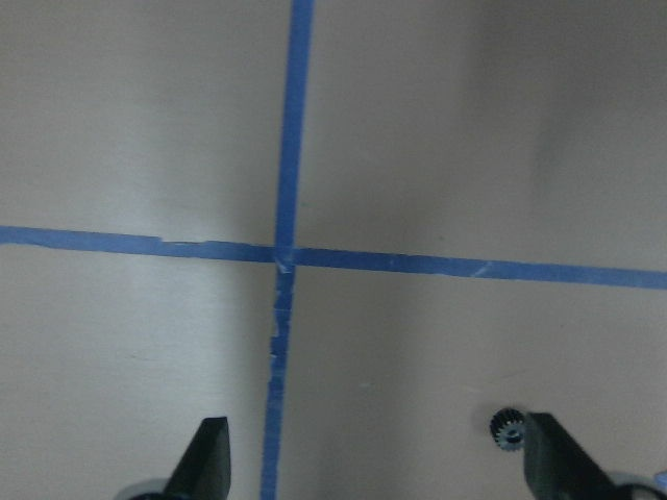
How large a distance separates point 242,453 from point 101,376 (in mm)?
91

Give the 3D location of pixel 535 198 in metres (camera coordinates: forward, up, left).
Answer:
(0.244, 0.027, -0.101)

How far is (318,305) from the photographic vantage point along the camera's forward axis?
0.847ft

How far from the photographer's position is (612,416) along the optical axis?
11.11 inches

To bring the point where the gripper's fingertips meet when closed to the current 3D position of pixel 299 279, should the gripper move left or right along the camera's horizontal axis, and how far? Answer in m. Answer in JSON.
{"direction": "left", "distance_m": 0.032}

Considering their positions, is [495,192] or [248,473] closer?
[495,192]

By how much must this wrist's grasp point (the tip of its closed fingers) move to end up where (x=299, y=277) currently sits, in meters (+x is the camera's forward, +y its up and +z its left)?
(0.093, 0.044, 0.032)

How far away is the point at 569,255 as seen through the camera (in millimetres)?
253

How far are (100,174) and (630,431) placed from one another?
1.075 ft

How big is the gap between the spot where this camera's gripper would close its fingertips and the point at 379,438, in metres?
0.13

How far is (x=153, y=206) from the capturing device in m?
0.24

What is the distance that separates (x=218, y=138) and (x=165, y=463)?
0.19m

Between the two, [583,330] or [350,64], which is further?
[583,330]

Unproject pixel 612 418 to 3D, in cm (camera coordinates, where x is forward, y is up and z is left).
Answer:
(28.3, -9.8, -16.2)

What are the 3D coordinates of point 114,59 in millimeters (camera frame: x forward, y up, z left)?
(222, 88, 102)

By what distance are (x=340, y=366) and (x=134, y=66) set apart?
0.600 feet

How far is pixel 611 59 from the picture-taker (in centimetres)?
22.6

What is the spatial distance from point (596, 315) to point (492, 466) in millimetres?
109

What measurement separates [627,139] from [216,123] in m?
0.20

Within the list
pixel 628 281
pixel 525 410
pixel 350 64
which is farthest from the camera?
pixel 525 410

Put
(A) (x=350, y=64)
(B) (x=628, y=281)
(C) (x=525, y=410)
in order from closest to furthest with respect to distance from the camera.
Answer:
(A) (x=350, y=64) < (B) (x=628, y=281) < (C) (x=525, y=410)

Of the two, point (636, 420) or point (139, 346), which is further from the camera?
point (636, 420)

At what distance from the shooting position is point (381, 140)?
0.23 metres

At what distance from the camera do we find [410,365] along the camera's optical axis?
27.0 centimetres

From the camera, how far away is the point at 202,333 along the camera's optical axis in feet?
0.86

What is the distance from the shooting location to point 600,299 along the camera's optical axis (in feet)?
0.86

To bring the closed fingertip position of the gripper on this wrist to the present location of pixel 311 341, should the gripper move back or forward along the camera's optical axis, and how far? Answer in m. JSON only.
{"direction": "forward", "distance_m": 0.104}
